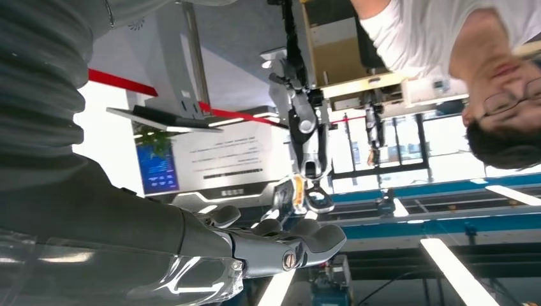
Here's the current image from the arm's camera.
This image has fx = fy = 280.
Input: Range to the point at <208, 206>? A rough figure will do.
Output: 27 ft.
Input: For the log: distance between the point at <316, 126> and the point at <208, 206>? A rough figure will do.
Output: 23 ft.
Input: distance from camera to the point at <280, 202>? A rough figure will do.
Output: 17 ft.
Input: I want to know how far the point at <316, 126> is from the camera. A rough figure will do.
Output: 6 ft.
